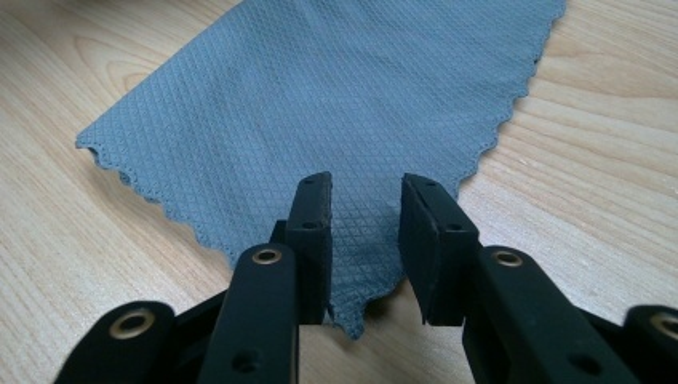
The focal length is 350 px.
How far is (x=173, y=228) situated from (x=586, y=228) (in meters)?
0.134

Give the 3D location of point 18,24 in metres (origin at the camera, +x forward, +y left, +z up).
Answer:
(0.179, 0.166, 0.086)

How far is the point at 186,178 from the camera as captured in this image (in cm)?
11.2

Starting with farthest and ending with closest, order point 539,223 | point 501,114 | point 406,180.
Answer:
point 501,114 → point 539,223 → point 406,180

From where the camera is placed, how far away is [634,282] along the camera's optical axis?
3.98 inches

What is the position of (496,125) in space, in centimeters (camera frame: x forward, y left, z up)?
(13.1, -6.0, 2.5)

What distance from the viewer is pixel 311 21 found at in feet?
0.533

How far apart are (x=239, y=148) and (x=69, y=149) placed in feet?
0.229

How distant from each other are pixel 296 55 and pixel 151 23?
0.271 feet

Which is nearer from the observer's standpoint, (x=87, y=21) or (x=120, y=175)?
(x=120, y=175)

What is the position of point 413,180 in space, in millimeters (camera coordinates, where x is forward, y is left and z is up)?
(90, -19, 3)

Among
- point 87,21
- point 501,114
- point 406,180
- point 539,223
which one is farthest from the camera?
point 87,21

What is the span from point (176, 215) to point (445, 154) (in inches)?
3.74

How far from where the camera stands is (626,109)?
13.2 cm

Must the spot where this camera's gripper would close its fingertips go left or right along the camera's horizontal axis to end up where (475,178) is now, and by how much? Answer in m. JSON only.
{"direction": "right", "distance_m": 0.039}

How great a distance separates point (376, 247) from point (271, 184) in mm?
38

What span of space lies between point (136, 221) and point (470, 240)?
109 millimetres

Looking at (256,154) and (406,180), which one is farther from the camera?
(256,154)

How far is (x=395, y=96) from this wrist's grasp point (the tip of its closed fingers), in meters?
0.055

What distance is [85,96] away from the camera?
0.496 ft

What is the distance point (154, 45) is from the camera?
16.5cm

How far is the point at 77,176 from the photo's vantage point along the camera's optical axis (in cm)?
13.1

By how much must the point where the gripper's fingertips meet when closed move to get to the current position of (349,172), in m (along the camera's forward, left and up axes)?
(0.006, 0.005, 0.013)

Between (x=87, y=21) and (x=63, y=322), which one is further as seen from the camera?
(x=87, y=21)

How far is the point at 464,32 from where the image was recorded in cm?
15.7

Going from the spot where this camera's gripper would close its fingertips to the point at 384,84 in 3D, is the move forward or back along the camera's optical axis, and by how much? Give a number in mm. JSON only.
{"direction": "forward", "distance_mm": 32}

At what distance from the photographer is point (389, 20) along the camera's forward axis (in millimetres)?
164
